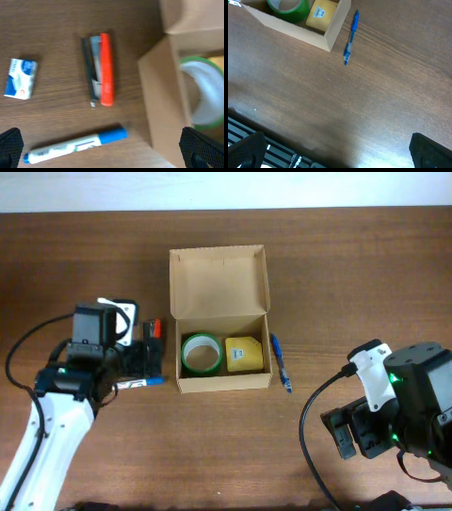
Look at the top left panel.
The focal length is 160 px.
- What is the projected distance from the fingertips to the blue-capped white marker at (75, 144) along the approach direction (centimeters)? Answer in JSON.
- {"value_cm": 8.3}
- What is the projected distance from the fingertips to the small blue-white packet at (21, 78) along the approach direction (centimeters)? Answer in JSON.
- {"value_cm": 12.6}
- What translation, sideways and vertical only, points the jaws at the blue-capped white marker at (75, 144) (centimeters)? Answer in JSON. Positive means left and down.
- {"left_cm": 3.6, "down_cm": 10.1}
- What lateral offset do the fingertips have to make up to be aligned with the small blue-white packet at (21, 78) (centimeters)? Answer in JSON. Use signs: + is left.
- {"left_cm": 11.1}
